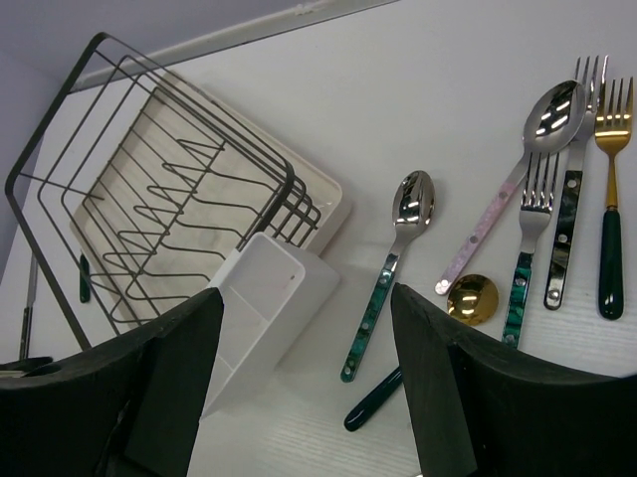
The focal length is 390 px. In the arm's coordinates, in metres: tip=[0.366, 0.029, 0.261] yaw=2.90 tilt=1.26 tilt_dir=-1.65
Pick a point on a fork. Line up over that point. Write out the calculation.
Fork: pixel (613, 124)
Going straight down, the gripper lands at: (441, 342)
Error right in the picture ≈ 0.158 m
Error up in the picture ≈ 0.158 m
Picture right, in the arm's axes = (cos(yaw), sin(yaw)) = (cos(2.90), sin(2.90)) = (-0.971, 0.239)
Picture up, in the arm's axes = (-sin(yaw), cos(yaw)) = (-0.239, -0.971)
Move = error right · picture right + error up · picture up = 0.158 · (-0.971, 0.239) + 0.158 · (-0.239, -0.971) = (-0.191, -0.116) m
Goal = tip + move = (0.366, 0.029) + (-0.191, -0.116) = (0.175, -0.087) m
Length of the move = √((-0.191)² + (-0.116)²) = 0.223 m
Lined up to begin with (within 0.02 m)? 0.223 ≥ 0.02, so no
